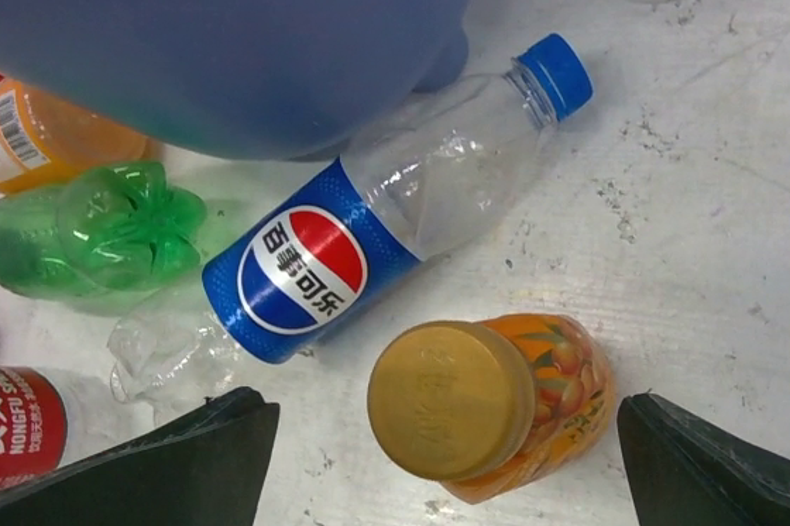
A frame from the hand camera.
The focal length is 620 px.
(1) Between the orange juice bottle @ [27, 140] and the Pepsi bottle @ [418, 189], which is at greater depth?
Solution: It would be the orange juice bottle.
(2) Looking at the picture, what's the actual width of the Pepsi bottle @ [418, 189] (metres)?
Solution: 0.052 m
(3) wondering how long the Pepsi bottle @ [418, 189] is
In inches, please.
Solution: Around 9.2 in, longest side.
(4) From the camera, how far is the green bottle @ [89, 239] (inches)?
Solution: 10.5 in from the camera.
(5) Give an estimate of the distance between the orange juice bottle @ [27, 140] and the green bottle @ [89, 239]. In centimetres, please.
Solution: approx 7.0 cm
